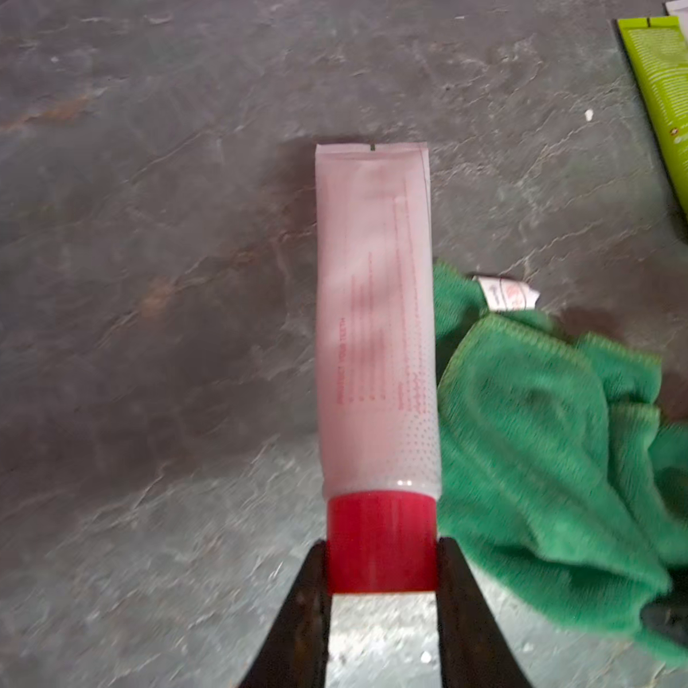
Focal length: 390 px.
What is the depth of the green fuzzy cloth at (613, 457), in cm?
17.6
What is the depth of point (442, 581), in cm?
7.7
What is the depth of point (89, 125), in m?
0.19
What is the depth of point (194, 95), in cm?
20.2
